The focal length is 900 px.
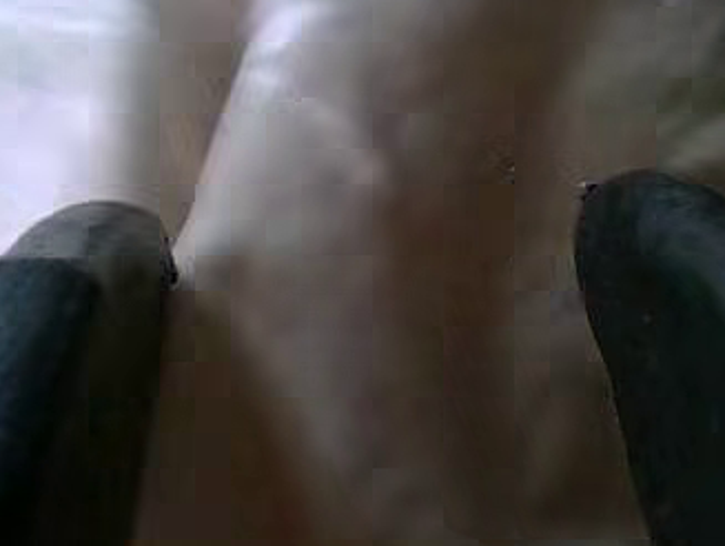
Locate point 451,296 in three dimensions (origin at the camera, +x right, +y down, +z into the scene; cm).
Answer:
(1.0, 0.3, 10.1)

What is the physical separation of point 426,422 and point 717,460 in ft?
0.114

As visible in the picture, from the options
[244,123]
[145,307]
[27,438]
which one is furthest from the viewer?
[244,123]

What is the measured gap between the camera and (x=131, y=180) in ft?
0.365

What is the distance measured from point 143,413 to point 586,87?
2.80 inches

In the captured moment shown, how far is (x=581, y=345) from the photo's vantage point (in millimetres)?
103

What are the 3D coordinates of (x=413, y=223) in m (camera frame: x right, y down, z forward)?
(0.006, -0.006, 0.102)

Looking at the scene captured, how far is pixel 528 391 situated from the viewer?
0.323ft

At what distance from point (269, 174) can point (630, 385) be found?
0.148 feet

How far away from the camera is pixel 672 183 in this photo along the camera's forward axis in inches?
3.38

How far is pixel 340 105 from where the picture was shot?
0.106m

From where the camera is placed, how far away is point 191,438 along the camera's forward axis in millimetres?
91

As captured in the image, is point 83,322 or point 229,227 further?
point 229,227

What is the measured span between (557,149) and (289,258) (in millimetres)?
39

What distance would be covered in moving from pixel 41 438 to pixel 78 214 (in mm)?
32

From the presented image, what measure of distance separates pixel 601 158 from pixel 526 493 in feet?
0.154

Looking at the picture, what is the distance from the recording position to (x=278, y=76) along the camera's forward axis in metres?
0.108

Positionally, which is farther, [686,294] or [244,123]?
[244,123]

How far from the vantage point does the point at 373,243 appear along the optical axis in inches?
3.92

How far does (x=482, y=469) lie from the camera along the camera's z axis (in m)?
0.094

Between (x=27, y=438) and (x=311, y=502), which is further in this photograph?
(x=311, y=502)

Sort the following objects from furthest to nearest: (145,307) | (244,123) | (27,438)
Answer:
(244,123), (145,307), (27,438)

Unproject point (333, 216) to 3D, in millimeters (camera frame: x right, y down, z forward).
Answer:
(-3, -6, 99)
